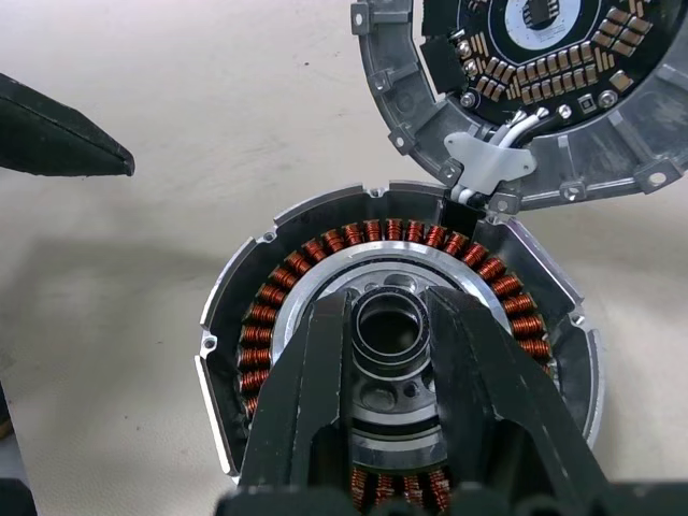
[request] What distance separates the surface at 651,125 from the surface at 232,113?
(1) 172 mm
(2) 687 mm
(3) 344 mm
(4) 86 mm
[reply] 1
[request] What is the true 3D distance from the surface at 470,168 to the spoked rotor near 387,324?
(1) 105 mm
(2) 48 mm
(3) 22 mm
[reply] 2
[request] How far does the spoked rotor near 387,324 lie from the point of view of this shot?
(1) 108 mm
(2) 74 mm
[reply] 1
